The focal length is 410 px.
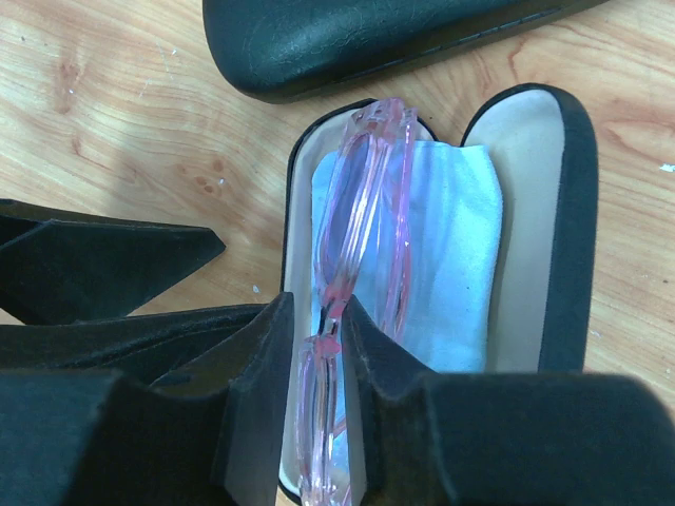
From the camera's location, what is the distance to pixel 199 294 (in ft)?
0.635

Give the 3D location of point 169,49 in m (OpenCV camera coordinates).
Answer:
(-0.076, -0.092, 0.186)

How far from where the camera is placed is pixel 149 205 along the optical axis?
19.6 centimetres

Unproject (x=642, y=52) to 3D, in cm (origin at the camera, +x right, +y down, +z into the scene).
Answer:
(11.0, -7.1, 14.5)

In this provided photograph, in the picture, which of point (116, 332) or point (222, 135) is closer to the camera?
point (116, 332)

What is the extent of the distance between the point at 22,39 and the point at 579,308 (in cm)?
26.8

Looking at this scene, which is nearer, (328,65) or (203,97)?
(328,65)

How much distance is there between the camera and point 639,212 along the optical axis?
0.490ft

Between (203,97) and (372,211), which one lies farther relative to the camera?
(203,97)

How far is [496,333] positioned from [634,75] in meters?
0.106

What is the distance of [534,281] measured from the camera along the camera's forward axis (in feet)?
0.383

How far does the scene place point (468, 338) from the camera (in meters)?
0.140

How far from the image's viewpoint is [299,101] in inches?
6.88

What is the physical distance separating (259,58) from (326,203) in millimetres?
57

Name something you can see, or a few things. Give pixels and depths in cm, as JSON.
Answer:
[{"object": "open black case", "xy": [570, 211], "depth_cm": 9.7}, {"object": "closed black case", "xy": [348, 42], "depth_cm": 13.6}, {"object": "pink sunglasses", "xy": [364, 190], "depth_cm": 14.5}, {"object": "pale blue cloth", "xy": [454, 253], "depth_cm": 14.0}]

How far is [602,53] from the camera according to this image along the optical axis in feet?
0.484

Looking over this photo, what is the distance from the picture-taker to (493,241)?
0.442ft

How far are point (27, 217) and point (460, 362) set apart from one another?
155mm
